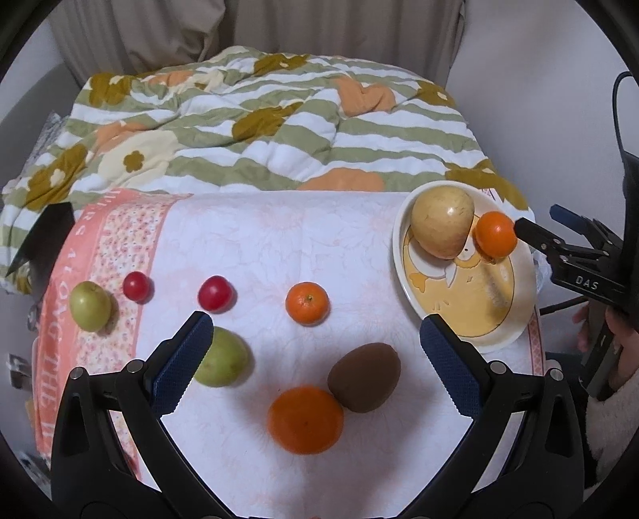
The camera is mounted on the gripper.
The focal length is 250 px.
Need to know the nearer one: the kiwi @ <364, 377> or the white cloth @ <258, 247>.
kiwi
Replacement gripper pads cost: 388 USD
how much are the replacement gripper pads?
388 USD
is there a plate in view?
Yes, there's a plate on the right side.
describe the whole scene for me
A wrist or hand-held camera looks down at a pale cloth with a pink patterned border, with fruit-like items in red, orange, green and brown scattered on it. A plate with a yellow cartoon design on the right holds a tan item and a small orange one. Behind the cloth is a striped, flowered quilt, and a person's hand is visible at the right edge.
Say the depth of the green fruit @ <221, 363>. Give it in inches. Digits only.
6.2
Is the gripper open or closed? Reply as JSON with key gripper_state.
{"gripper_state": "open"}
